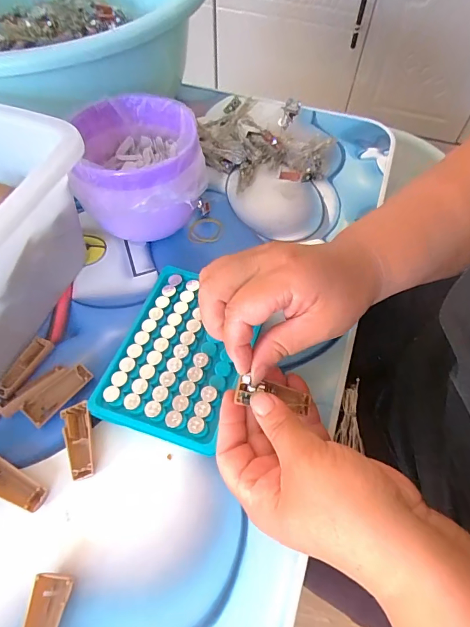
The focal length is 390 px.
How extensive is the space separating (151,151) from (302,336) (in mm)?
229

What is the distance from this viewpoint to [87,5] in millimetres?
494

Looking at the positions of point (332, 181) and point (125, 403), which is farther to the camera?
point (332, 181)

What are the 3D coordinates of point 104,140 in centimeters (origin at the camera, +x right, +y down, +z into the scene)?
(-11.7, -15.6, 35.0)

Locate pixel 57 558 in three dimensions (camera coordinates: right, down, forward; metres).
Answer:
(-0.108, 0.149, 0.236)

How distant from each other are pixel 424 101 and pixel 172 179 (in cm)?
99.7

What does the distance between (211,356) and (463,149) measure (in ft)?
0.87

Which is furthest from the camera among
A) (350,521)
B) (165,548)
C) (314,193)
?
(314,193)

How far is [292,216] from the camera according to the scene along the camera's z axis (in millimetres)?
389

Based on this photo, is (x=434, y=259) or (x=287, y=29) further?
(x=287, y=29)

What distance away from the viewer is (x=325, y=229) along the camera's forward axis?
0.38 metres

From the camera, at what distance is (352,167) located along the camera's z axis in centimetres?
42.9

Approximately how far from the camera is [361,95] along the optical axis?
1.03 m

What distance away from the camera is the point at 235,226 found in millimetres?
378

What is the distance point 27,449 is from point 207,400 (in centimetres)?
12.8

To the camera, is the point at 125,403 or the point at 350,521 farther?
the point at 125,403

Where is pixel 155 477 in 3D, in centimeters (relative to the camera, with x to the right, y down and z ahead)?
(-5.3, 11.0, 25.9)

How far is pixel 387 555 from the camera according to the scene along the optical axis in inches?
6.67

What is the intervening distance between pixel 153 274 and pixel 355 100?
0.97m

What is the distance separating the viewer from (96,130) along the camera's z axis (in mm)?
342

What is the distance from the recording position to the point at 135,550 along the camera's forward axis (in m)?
0.24

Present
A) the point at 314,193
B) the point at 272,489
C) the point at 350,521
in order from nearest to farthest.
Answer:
the point at 350,521
the point at 272,489
the point at 314,193

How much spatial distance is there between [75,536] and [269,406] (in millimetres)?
146
